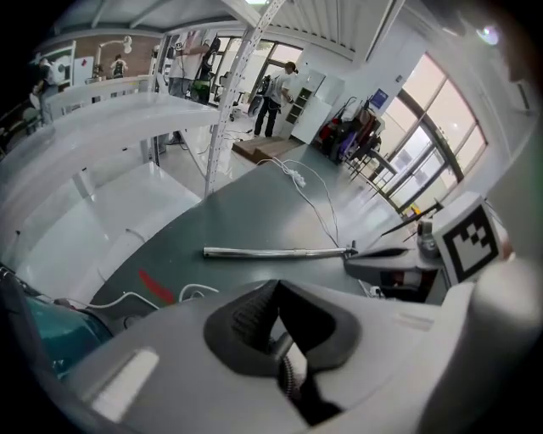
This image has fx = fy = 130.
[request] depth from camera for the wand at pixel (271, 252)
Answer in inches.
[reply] Maybe 21.6 inches.
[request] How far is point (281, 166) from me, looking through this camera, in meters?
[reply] Somewhere near 1.155 meters.
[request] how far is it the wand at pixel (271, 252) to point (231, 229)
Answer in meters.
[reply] Around 0.205 meters, point to point.
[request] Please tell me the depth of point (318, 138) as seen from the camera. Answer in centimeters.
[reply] I'd say 288.6 centimeters.
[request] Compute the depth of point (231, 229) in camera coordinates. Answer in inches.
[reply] Maybe 21.2 inches.
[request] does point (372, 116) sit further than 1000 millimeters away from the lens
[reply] Yes
